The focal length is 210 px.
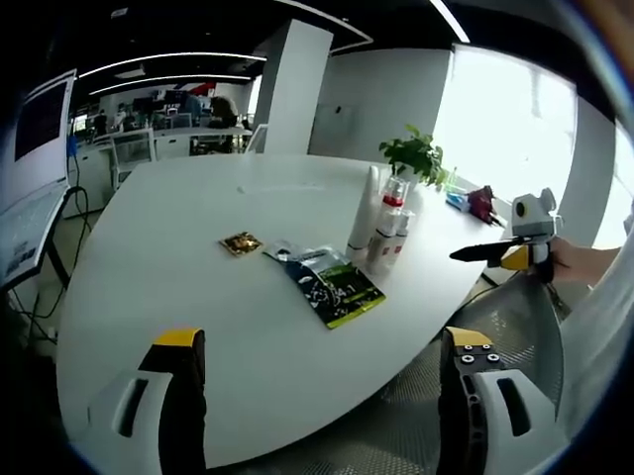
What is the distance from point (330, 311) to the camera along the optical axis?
11.07 inches

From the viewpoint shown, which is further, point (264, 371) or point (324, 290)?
point (324, 290)

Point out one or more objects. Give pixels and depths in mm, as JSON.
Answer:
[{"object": "red collar", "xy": [391, 200], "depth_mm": 355}, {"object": "potted plant", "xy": [414, 155], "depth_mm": 943}, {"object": "bench", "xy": [177, 257], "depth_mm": 300}, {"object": "small gold foil packet", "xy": [239, 244], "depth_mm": 368}, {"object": "tall white tube", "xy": [363, 215], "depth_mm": 343}]

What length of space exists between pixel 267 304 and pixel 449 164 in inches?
103.10

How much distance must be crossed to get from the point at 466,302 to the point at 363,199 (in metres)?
0.309

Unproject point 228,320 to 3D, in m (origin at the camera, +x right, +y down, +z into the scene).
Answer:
(-0.118, 0.106, 0.233)

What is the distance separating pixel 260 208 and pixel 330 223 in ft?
0.597

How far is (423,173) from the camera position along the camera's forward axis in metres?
0.985

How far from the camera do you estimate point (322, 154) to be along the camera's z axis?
3.539 m

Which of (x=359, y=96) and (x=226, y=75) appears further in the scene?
(x=226, y=75)

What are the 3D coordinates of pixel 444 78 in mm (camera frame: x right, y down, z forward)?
(1554, -2002, 1718)

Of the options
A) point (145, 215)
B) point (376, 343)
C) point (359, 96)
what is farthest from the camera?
point (359, 96)

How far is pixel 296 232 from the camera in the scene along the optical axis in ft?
1.470

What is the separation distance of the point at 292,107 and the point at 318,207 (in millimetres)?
2651

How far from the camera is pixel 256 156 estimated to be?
3.405 ft

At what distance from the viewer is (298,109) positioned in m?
2.594

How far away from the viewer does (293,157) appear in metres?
1.167

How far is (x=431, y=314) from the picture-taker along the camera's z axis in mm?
304
